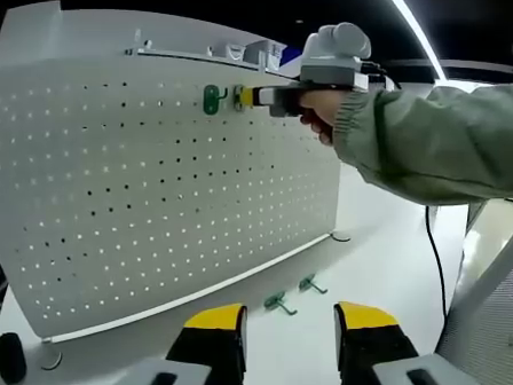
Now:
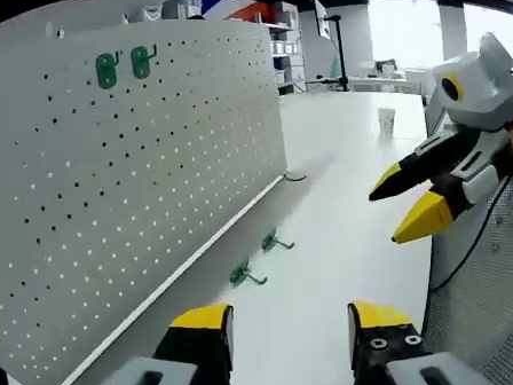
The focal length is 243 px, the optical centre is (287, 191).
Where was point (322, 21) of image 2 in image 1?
hidden
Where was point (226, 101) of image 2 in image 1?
[290, 155]
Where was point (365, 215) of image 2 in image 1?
[396, 285]
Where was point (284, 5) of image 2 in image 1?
[356, 74]
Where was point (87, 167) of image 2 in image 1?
[159, 172]
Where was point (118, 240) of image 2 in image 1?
[163, 243]
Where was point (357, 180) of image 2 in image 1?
[395, 255]
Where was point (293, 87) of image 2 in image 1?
hidden
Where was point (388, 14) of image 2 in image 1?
hidden
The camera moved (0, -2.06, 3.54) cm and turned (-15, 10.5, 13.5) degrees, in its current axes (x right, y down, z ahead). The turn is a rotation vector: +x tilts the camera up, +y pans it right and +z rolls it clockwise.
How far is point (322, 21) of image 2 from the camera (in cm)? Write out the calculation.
Same point in image 1: hidden, so can't triangulate
Estimated depth: about 174.7 cm
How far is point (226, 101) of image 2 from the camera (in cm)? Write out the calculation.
Same point in image 1: (290, 155)
Lens distortion: too large to triangulate
Estimated depth: about 38.8 cm
